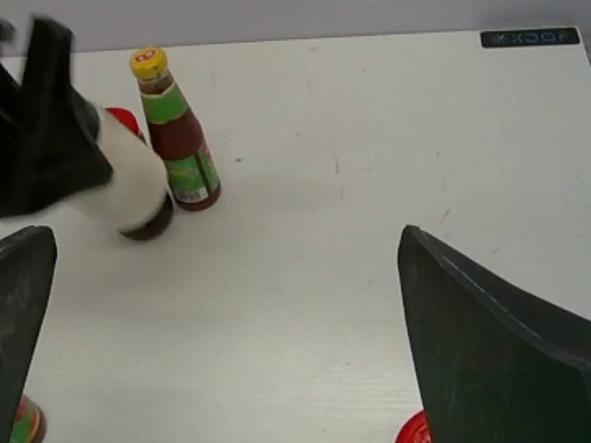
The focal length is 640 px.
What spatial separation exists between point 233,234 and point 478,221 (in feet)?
0.79

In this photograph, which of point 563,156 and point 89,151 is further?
point 563,156

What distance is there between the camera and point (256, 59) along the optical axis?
829 millimetres

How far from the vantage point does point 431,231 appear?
0.63 metres

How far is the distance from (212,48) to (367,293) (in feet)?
1.44

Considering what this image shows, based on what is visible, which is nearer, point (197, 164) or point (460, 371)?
point (460, 371)

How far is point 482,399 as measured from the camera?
10.2 centimetres

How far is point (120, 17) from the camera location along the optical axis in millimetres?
845

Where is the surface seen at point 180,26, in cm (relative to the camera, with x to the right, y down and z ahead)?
(-15.6, -26.5, 84.7)

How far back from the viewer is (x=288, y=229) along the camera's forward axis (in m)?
0.65

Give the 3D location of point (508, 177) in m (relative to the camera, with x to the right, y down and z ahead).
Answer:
(0.211, -0.045, 0.652)

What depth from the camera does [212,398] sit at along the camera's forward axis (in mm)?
551

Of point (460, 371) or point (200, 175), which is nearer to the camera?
point (460, 371)

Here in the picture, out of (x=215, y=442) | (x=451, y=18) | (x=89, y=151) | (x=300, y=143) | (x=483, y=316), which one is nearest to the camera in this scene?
(x=483, y=316)

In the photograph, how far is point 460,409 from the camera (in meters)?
0.11

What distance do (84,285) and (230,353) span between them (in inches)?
6.96

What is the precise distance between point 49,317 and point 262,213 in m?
0.24

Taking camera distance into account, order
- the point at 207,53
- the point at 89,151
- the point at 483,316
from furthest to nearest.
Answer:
the point at 207,53 → the point at 89,151 → the point at 483,316

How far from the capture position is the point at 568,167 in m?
0.65

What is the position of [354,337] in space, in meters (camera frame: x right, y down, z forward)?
(0.050, 0.100, 0.569)

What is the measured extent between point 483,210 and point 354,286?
0.490 ft

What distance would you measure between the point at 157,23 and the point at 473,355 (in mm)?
825

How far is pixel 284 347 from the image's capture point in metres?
0.57
